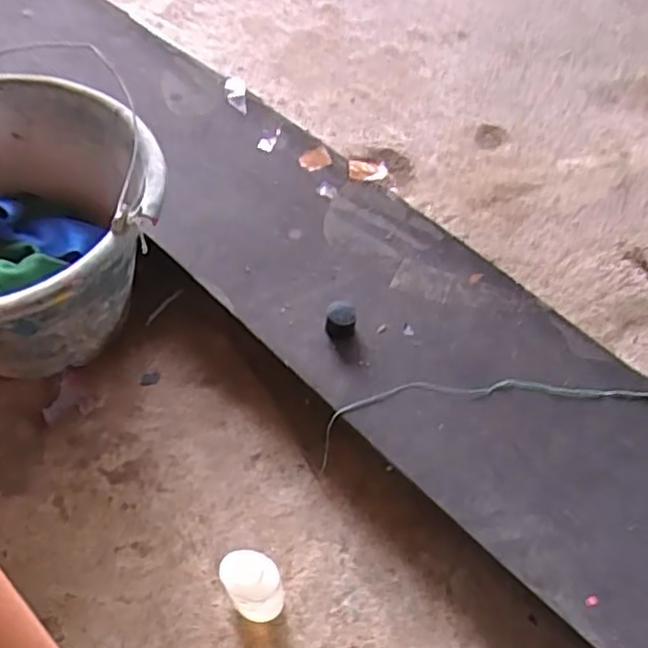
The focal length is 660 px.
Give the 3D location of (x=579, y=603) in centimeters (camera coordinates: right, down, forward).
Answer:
(17.2, 18.8, 43.1)

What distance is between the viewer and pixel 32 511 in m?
0.500

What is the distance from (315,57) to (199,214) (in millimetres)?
365

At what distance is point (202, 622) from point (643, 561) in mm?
316

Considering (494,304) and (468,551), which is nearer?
(468,551)

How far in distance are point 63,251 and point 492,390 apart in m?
0.372

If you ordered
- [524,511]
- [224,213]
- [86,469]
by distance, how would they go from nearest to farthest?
1. [524,511]
2. [86,469]
3. [224,213]

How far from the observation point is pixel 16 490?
507 mm

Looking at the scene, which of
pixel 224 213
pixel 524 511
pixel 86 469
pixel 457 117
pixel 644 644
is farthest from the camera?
pixel 457 117

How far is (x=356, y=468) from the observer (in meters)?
0.530

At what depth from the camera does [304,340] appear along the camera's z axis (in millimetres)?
541

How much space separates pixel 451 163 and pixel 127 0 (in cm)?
49.4

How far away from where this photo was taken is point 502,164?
2.522 feet

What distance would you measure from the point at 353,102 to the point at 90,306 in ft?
1.503

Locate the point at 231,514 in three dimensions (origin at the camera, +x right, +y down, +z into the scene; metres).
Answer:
(-0.073, 0.150, 0.506)

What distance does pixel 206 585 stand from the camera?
1.550ft

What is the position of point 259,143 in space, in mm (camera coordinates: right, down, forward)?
(-65, -179, 674)

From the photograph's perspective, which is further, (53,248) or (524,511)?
(53,248)

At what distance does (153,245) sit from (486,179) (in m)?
0.384

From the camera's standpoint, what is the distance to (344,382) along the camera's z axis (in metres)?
0.522

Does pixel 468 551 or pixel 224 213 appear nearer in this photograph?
pixel 468 551

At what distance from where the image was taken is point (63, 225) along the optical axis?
566 millimetres

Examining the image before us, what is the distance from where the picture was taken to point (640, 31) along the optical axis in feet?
3.190
